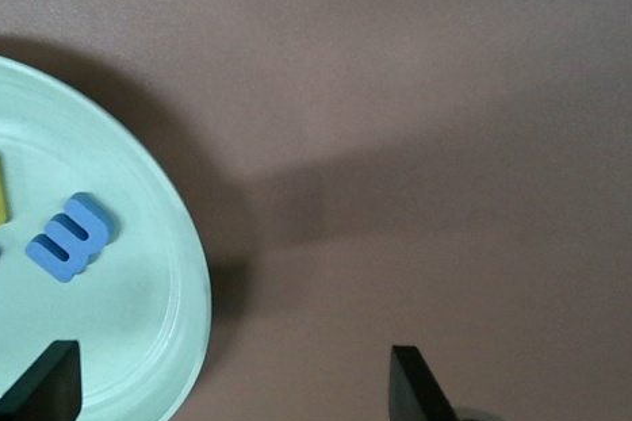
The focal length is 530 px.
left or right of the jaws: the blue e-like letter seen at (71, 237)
left
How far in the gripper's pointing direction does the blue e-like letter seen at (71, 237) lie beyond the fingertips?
~2.4 in
